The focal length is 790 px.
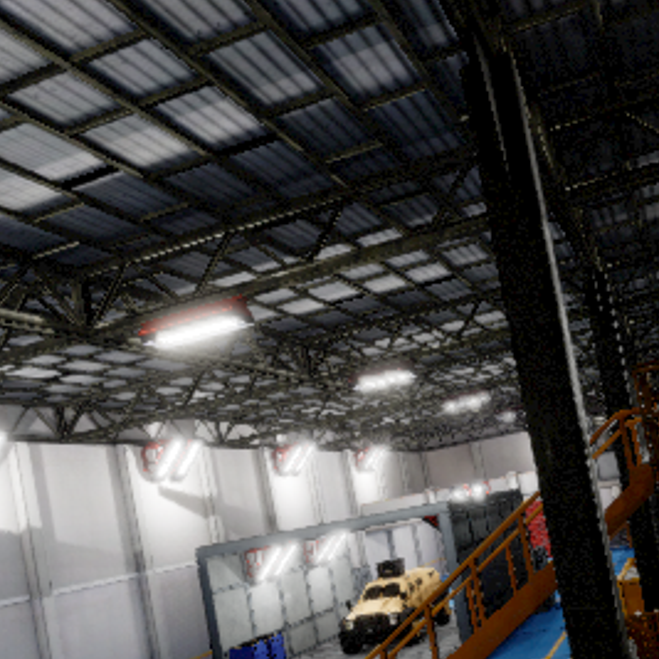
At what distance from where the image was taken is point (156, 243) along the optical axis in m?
13.1

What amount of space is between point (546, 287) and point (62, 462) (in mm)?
19160

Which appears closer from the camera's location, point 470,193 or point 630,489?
point 630,489

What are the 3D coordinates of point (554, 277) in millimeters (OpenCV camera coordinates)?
(1872, -403, 6464)

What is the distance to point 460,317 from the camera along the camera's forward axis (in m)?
20.8

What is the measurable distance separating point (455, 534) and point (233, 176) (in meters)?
13.0

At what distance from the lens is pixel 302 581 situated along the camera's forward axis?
2816 cm

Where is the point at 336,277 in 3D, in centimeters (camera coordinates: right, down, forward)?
(26, -88, 1582)

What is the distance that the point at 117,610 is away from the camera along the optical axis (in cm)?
2278

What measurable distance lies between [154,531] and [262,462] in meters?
7.35

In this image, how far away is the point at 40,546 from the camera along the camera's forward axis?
20926 millimetres

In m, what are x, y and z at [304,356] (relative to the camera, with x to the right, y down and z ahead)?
(-0.49, 0.82, 20.31)

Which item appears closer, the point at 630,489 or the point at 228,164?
the point at 630,489

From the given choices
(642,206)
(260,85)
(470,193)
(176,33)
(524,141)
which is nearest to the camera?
(524,141)

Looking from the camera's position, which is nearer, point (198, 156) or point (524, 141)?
point (524, 141)

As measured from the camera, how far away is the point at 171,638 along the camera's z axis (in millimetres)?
24362

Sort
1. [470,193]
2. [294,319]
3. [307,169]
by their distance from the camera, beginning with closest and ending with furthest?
[307,169] < [470,193] < [294,319]

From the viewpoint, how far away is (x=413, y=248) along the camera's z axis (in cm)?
1127

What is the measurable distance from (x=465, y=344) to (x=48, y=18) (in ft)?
40.7

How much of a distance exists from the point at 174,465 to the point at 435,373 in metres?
9.59

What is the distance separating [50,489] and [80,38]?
16.4m

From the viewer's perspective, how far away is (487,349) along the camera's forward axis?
84.1ft

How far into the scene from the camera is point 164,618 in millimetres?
24356
